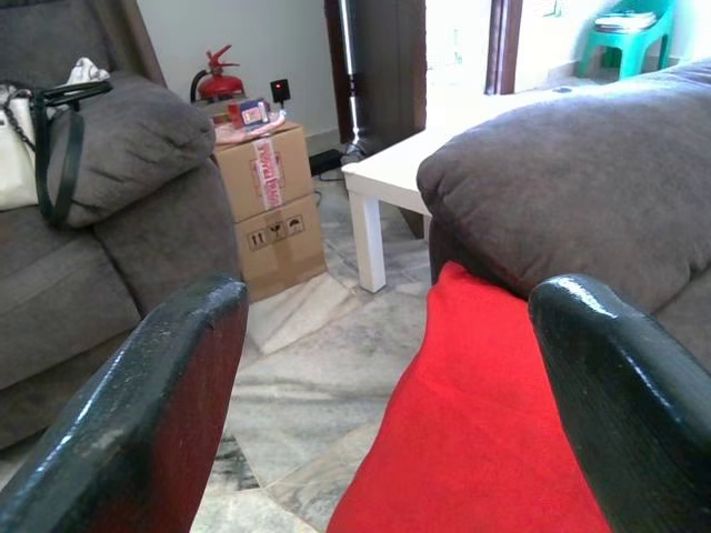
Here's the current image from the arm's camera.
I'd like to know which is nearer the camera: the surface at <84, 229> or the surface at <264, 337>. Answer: surface at <84, 229>
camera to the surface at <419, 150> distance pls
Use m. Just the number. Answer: 1.027
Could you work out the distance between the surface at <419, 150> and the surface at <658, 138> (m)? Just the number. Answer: 0.596
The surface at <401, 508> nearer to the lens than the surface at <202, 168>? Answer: Yep
